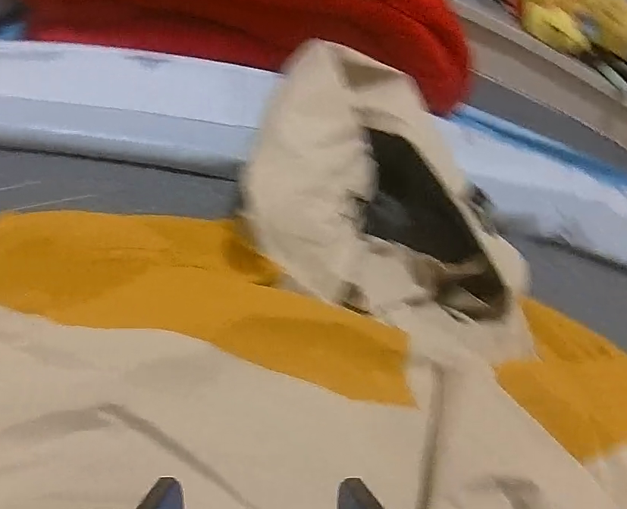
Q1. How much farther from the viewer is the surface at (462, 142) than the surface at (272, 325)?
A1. The depth gap between the surface at (272, 325) and the farther surface at (462, 142) is 36.6 cm.

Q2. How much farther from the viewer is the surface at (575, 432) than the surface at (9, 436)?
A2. The depth gap between the surface at (9, 436) and the farther surface at (575, 432) is 12.4 cm.

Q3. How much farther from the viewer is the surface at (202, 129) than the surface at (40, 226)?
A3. The depth gap between the surface at (40, 226) and the farther surface at (202, 129) is 19.6 cm.

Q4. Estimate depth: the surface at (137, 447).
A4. The camera sees the surface at (137, 447) at a depth of 25.6 cm.

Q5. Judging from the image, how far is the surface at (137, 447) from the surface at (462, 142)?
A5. The distance from the surface at (137, 447) to the surface at (462, 142) is 57.8 cm.

